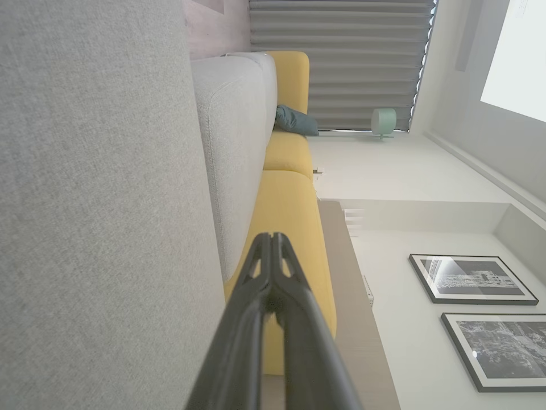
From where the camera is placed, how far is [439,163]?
2.783 metres

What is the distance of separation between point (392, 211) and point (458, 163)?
1239 millimetres

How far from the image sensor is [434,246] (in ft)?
6.682

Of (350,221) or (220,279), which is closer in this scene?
(220,279)

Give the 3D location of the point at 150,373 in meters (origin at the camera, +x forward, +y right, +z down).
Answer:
(0.237, -0.110, 0.151)

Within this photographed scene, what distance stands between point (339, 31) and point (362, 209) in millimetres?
2293

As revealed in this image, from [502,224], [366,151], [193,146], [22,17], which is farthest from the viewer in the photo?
[366,151]

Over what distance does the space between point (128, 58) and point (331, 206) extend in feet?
6.040

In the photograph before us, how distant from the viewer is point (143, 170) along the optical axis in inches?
8.98

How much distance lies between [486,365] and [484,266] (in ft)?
2.664

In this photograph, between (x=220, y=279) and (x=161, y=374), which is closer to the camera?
(x=161, y=374)

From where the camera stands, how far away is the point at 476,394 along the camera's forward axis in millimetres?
1115

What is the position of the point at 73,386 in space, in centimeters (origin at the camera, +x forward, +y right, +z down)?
(15.5, -12.0, 10.9)

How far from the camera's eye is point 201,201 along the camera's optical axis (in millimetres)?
389

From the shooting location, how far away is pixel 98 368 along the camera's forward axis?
0.575 feet

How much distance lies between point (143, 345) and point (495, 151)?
125.45 inches

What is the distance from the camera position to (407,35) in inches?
126.04

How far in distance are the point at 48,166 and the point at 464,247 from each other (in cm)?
244.4

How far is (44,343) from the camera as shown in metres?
0.137

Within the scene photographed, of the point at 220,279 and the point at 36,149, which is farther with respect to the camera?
the point at 220,279

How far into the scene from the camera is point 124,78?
8.10 inches

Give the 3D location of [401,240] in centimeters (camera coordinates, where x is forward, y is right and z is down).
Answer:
(211.1, 97.4, 27.1)

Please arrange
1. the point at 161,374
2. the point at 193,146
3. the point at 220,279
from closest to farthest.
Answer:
the point at 161,374 → the point at 193,146 → the point at 220,279
